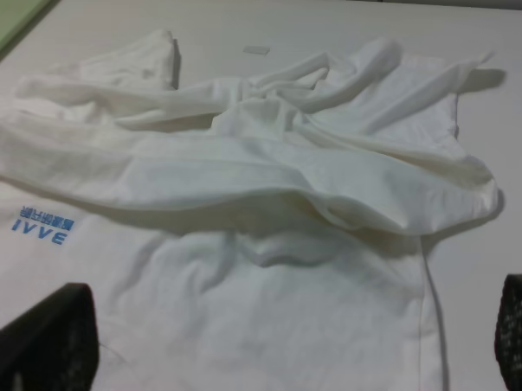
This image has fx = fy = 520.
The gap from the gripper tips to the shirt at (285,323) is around 27.5 cm.
